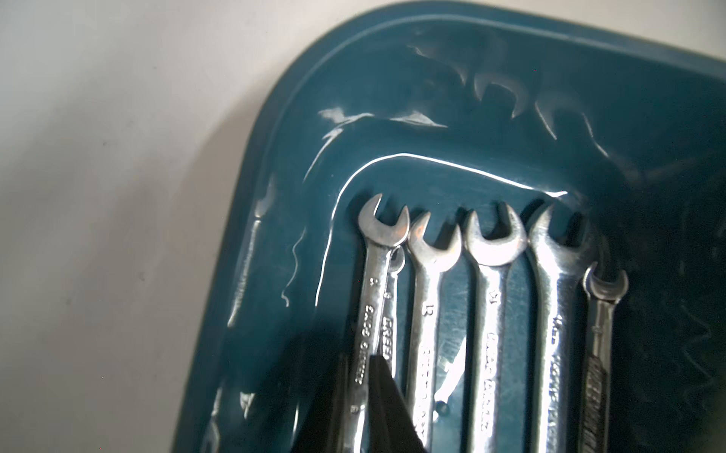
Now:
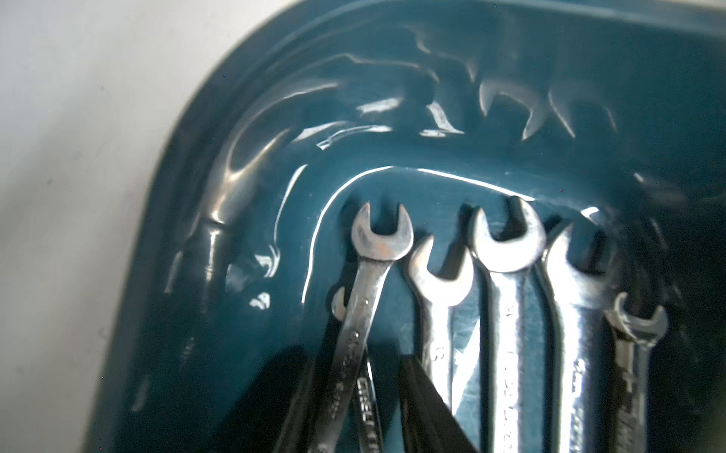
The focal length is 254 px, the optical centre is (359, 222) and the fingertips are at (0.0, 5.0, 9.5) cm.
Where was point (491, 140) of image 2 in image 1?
[482, 134]
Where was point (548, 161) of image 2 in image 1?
[531, 155]
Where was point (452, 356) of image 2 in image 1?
[439, 314]
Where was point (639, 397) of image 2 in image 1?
[605, 345]
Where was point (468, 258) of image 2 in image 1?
[459, 236]
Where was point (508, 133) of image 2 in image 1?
[498, 129]
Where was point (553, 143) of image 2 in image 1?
[537, 142]
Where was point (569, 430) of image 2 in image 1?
[549, 375]
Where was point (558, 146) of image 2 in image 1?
[541, 145]
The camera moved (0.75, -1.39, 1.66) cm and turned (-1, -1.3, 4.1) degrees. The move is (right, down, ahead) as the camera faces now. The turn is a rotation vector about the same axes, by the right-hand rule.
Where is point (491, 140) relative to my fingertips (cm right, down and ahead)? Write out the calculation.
Match in image 1: (482, 134)
Lens distortion: small
Corrected for the turn = (482, 134) rotated by (1, 1.3, -4.1) degrees = (483, 119)
Parallax in y = 119 - 140 = -21 px
Pixels from centre = 119 - 222 = -103 px
Depth = (focal length · move down - pixels from centre · move ahead) / parallax = (254 · (-1.39) - (-103) · 1.66) / (-21) = (-353.06 - (-170.98)) / (-21) = -182.08 / (-21) = 8.7 cm
Right of the camera ≈ 4.5 cm
Down from the camera ≈ -2.6 cm
Offset = (right, down, depth) - fingertips = (4.5, -2.6, 8.7) - (0.0, 5.0, 9.5) = (4.5, -7.6, -0.8) cm
Between the fingers? no
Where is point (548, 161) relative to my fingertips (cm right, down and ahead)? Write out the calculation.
Match in image 1: (531, 155)
Lens distortion: small, but non-square pixels can throw off triangulation
Depth by eye ≈ 9.8 cm
Right of the camera ≈ 7.3 cm
Down from the camera ≈ -2.2 cm
Offset = (right, down, depth) - fingertips = (7.3, -2.2, 9.8) - (0.0, 5.0, 9.5) = (7.3, -7.2, 0.3) cm
Between the fingers? no
